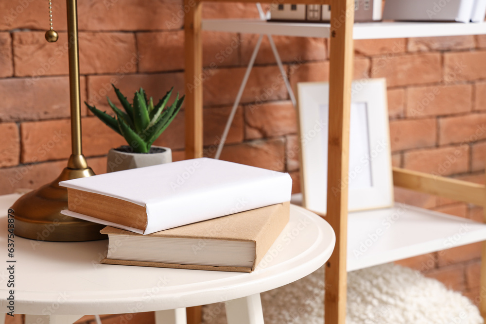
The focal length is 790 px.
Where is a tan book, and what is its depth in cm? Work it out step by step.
Position in the image: (203, 243)
Edge pixels: (102, 260), (282, 230)
Apparent size = sqrt((282 - 102)**2 + (260 - 230)**2) = 182 px
Real size ~ 17.9 cm
Distance = focal length * real size / apparent size = 790 * 17.9 / 182 = 77.7 cm
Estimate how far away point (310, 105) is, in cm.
122.9
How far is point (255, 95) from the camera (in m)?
1.319
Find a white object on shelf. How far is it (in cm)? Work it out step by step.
Position in the image: (361, 145)
Edge pixels: (328, 82), (356, 210)
Apparent size = sqrt((356 - 328)**2 + (210 - 82)**2) = 131 px
Real size ~ 21.3 cm
Distance = focal length * real size / apparent size = 790 * 21.3 / 131 = 128.5 cm
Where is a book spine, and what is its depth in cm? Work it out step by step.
Position in the image: (217, 203)
Edge pixels: (147, 219), (290, 184)
Apparent size = sqrt((290 - 147)**2 + (219 - 184)**2) = 147 px
Real size ~ 15.1 cm
Distance = focal length * real size / apparent size = 790 * 15.1 / 147 = 81.1 cm
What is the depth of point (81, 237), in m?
0.848
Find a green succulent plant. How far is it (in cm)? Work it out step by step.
Position in the image: (140, 118)
Edge pixels: (101, 120), (177, 113)
Apparent size = sqrt((177 - 101)**2 + (120 - 113)**2) = 76 px
Real size ~ 9.0 cm
Distance = focal length * real size / apparent size = 790 * 9.0 / 76 = 93.6 cm
